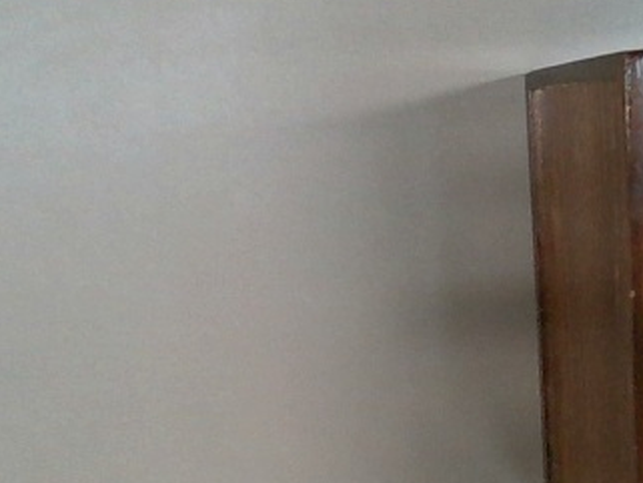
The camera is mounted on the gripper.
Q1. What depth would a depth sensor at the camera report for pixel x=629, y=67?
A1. ~35.3 cm

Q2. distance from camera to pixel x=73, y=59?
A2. ~57.7 cm

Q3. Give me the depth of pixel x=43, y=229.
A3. ~59.9 cm

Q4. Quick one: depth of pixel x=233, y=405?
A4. ~61.3 cm

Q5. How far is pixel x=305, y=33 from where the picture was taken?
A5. ~56.6 cm

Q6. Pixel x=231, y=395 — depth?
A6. ~61.2 cm

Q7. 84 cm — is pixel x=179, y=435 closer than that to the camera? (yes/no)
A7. yes

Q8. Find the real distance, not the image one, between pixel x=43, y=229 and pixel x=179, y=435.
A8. ~19.2 cm

